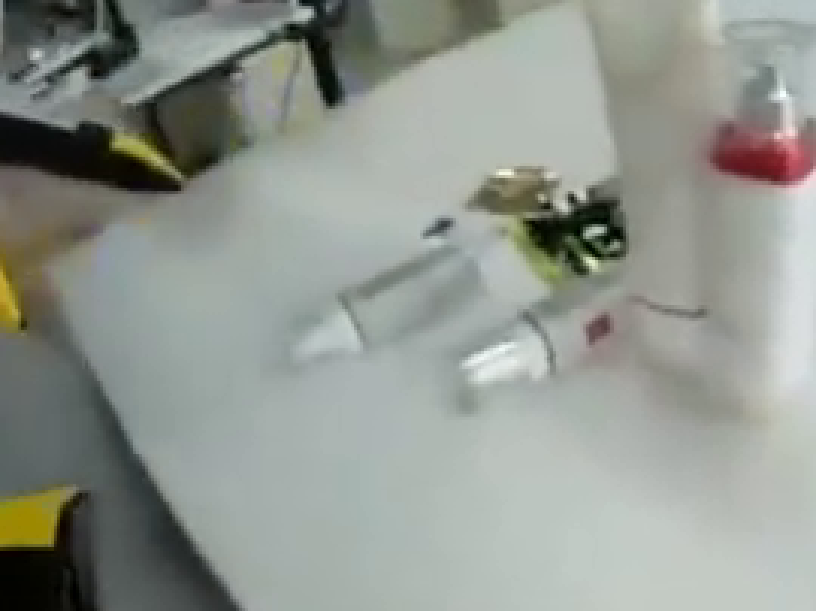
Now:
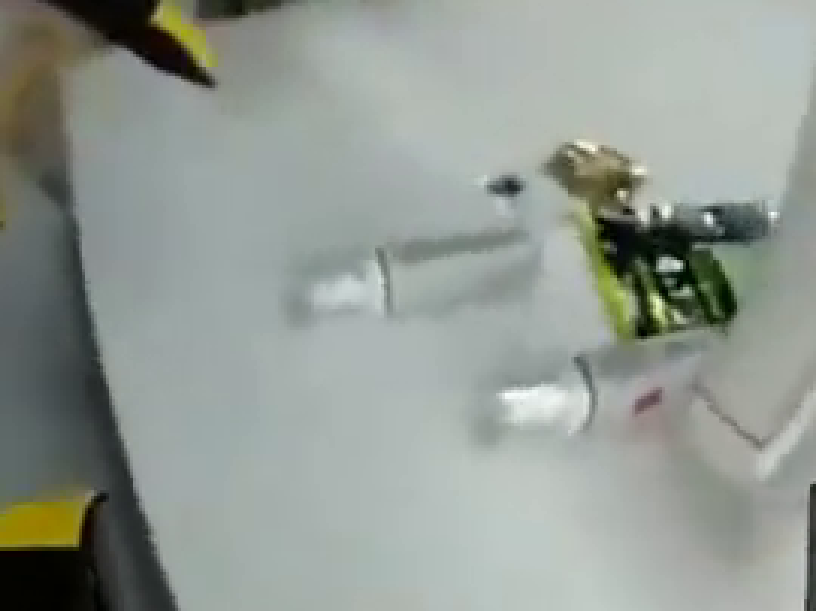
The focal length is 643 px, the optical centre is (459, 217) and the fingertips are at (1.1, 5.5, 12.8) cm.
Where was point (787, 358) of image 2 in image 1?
[676, 227]
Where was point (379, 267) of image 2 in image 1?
[344, 311]
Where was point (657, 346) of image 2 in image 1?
[588, 281]
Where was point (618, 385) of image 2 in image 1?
[562, 321]
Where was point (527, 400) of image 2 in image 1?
[488, 360]
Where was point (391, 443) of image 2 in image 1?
[390, 436]
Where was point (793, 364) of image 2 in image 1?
[683, 229]
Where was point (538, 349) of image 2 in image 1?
[492, 326]
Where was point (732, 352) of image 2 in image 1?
[637, 249]
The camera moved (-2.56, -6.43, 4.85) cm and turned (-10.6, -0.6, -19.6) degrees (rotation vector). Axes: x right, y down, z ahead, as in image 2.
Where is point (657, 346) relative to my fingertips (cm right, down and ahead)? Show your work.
Same point in image 1: (588, 281)
Lens distortion: small
With the camera's turn undone = (588, 281) rotated by (10.6, 0.6, 19.6) degrees = (585, 205)
Disparity in y = 205 - 346 = -141 px
Pixels from centre = 205 - 217 = -12 px
Depth = (focal length * move down - pixels from centre * move ahead) / disparity = (643 * (-6.43) - (-12) * 4.85) / (-141) = (-4134.49 - (-58.2)) / (-141) = -4076.29 / (-141) = 28.9 cm
Right of the camera ~ 9.4 cm
Down from the camera ~ 6.1 cm
Offset = (right, down, depth) - fingertips = (9.4, 6.1, 28.9) - (1.1, 5.5, 12.8) = (8.3, 0.6, 16.1) cm
Between the fingers? no
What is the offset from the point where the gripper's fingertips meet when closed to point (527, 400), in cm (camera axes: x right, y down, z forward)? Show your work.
Same point in image 1: (488, 360)
Lens distortion: small
With the camera's turn undone = (488, 360) rotated by (10.6, 0.6, 19.6) degrees = (465, 244)
Disparity in y = 244 - 400 = -156 px
Pixels from centre = 244 - 217 = 27 px
Depth = (focal length * move down - pixels from centre * move ahead) / disparity = (643 * (-6.43) - 27 * 4.85) / (-156) = (-4134.49 - 130.95) / (-156) = -4265.44 / (-156) = 27.3 cm
Right of the camera ~ 3.0 cm
Down from the camera ~ 8.1 cm
Offset = (right, down, depth) - fingertips = (3.0, 8.1, 27.3) - (1.1, 5.5, 12.8) = (1.9, 2.6, 14.5) cm
Between the fingers? no
